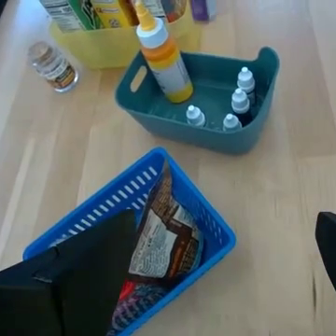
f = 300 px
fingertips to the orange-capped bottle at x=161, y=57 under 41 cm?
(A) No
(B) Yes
(B)
